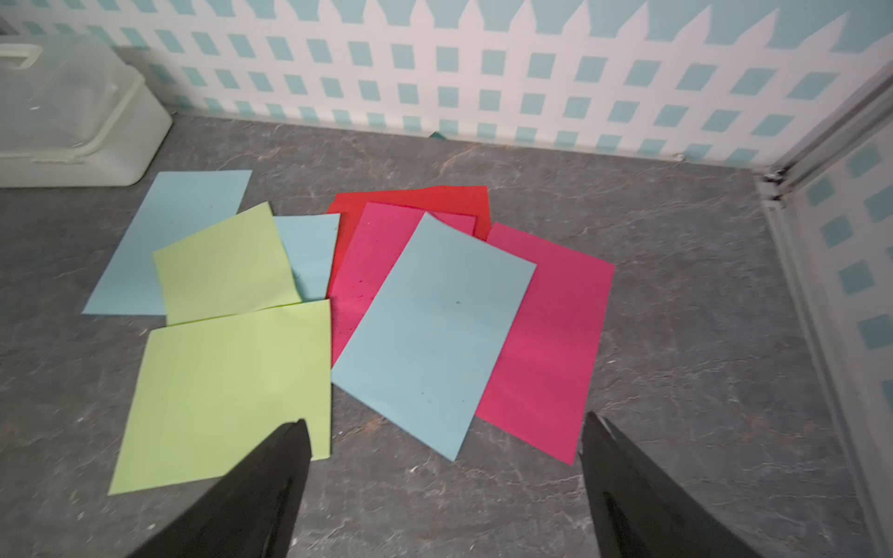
The red sheet at (411,199) lies roughly 36.4 cm from the fingertips.
Horizontally, the small light blue sheet at (308,251) is offset from the gripper to the left.
Judging by eye, the small light blue sheet at (308,251) is 39.8 cm from the camera.
